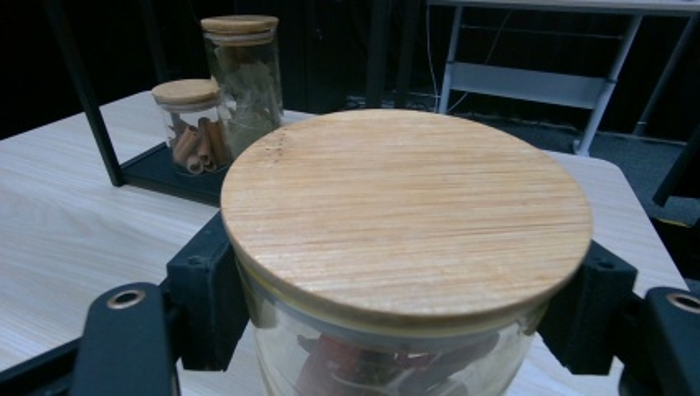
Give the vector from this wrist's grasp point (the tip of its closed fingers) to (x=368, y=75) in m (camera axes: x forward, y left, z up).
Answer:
(0.122, -0.004, 0.089)

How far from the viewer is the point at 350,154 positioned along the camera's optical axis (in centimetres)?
8.4

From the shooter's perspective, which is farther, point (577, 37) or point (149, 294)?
point (577, 37)

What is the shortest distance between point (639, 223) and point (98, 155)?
24.85 inches

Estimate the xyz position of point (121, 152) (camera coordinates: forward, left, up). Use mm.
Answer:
(470, 300, 61)

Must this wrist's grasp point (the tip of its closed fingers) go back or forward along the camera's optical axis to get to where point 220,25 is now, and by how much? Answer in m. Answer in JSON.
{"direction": "forward", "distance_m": 0.181}

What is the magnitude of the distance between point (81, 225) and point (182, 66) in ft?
5.012

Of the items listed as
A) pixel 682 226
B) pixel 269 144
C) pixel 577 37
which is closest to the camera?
pixel 269 144

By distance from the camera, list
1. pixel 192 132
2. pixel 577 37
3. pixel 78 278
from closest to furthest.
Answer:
pixel 78 278
pixel 192 132
pixel 577 37

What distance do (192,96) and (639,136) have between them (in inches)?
96.90

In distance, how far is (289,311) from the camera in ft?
0.190

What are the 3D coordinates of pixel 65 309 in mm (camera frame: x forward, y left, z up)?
(263, 210, -82)

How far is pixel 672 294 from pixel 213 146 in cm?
38.7

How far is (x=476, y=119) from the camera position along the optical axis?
2187 millimetres

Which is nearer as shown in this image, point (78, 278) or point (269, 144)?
point (269, 144)

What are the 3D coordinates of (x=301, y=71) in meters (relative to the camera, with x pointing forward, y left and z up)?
(1.749, 0.231, 0.623)

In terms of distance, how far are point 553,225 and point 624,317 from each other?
0.022m

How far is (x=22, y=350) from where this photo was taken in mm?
235

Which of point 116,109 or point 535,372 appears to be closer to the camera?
point 535,372

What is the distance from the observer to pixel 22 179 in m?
0.409

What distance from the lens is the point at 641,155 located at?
1855 mm

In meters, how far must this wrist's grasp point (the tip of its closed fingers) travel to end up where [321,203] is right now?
0.046

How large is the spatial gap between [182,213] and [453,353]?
358mm

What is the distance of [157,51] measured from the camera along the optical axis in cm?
40.7

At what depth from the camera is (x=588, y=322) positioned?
0.229ft

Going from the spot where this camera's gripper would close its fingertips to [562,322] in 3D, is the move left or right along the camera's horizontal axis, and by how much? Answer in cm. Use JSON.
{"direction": "right", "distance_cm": 3.6}

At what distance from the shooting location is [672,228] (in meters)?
1.288
